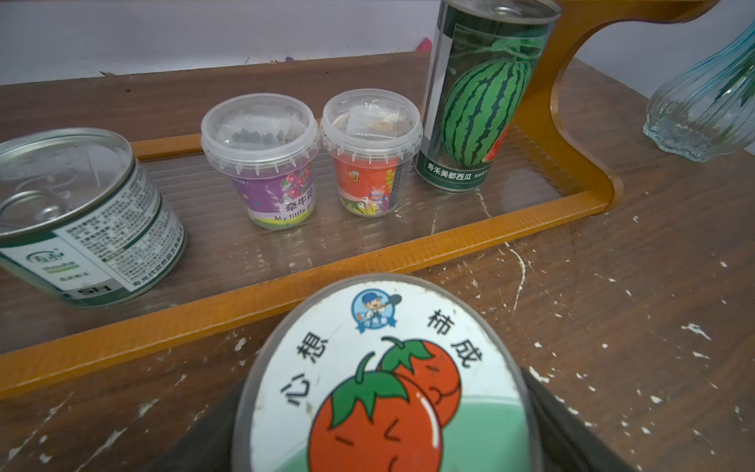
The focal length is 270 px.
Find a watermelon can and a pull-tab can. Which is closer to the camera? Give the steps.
Watermelon can: at (482, 102), depth ≈ 17.9 cm
Pull-tab can: at (78, 220), depth ≈ 12.0 cm
Comparison: 12.0 < 17.9
Answer: pull-tab can
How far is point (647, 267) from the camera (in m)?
0.23
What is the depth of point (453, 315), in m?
0.09
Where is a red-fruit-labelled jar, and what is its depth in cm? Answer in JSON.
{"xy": [380, 389], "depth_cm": 7.1}
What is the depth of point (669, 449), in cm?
15.1
